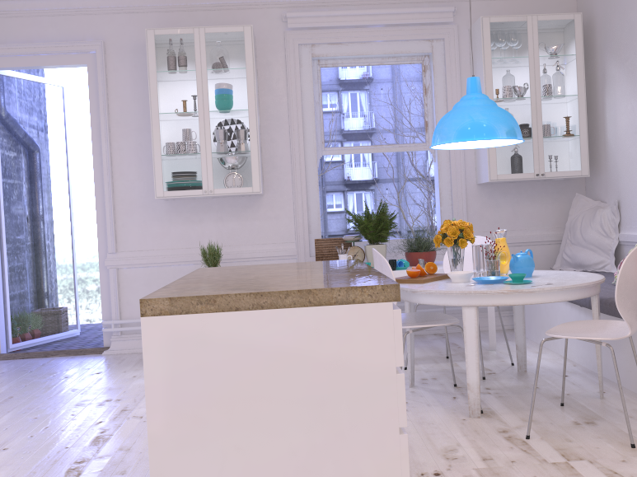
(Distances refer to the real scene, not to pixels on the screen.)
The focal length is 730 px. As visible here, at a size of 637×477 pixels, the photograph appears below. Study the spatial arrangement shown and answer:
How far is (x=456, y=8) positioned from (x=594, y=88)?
131cm

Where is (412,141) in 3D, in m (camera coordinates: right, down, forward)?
(0.81, -0.84, 6.27)

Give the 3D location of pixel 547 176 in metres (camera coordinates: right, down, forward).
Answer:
(1.83, -0.49, 5.77)

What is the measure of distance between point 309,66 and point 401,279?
269 centimetres

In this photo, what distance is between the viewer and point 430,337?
594 centimetres

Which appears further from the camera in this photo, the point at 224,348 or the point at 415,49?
the point at 415,49

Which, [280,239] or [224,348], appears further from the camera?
[280,239]

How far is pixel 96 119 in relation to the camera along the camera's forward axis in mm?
6075

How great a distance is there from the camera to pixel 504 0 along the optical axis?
20.1ft

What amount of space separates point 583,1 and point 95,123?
418 centimetres

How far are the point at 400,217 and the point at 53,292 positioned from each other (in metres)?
4.48

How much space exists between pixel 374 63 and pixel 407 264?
6.47ft

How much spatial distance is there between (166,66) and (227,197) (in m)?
1.15

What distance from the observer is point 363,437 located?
1862 millimetres

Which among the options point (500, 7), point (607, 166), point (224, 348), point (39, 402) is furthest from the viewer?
point (500, 7)

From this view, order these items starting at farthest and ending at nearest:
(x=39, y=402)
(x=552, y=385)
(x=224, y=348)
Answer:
(x=39, y=402) > (x=552, y=385) > (x=224, y=348)

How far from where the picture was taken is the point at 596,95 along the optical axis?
231 inches

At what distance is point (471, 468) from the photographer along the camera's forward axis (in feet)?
9.46

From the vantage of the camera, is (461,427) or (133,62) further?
(133,62)

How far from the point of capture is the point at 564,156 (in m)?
5.77

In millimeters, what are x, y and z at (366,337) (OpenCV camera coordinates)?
(122, 251, 1855)

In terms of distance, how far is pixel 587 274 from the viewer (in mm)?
3990

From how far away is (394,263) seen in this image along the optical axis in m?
5.13
